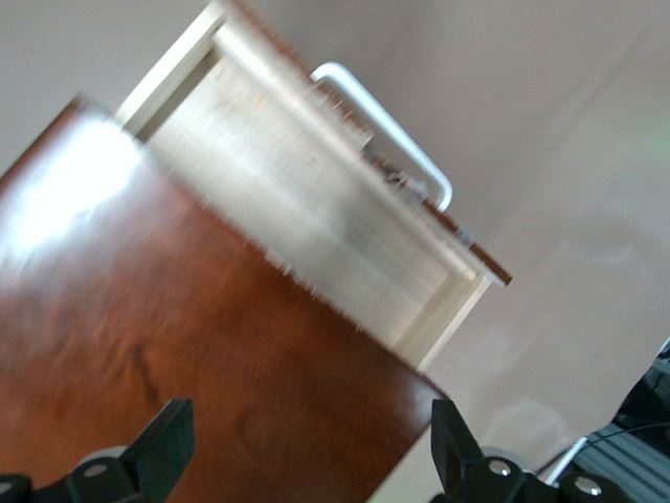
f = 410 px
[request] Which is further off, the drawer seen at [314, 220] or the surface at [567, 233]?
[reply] Looks like the surface at [567, 233].
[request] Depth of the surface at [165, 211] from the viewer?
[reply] I'd estimate 25.0 cm.
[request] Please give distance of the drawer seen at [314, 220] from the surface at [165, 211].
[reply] They're about 14.4 cm apart.
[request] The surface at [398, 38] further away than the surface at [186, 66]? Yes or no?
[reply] yes
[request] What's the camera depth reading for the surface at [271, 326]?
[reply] It's roughly 28.4 cm from the lens.
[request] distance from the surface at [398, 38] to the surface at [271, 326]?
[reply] Close to 38.2 cm.
